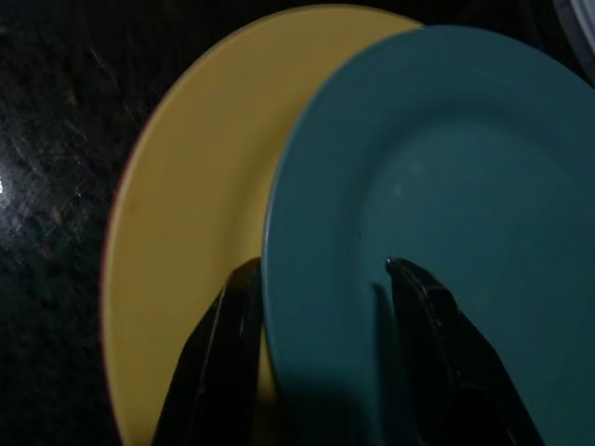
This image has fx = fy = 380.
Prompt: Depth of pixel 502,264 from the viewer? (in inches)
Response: 5.7

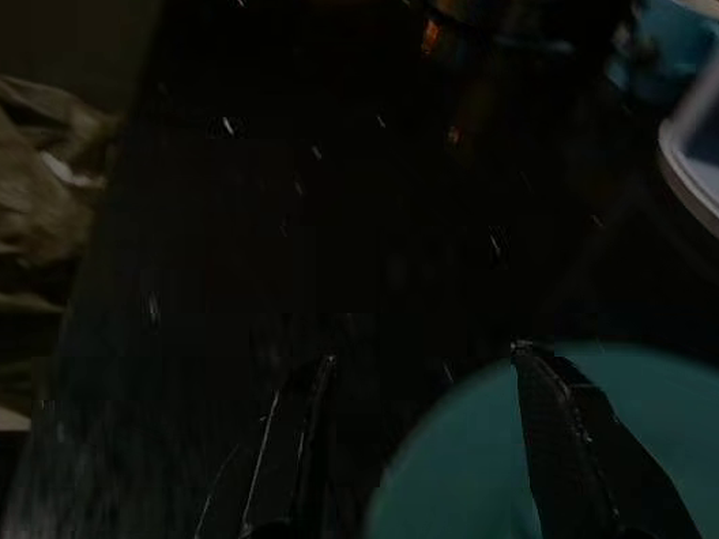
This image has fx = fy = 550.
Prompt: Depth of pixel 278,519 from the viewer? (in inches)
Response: 2.6

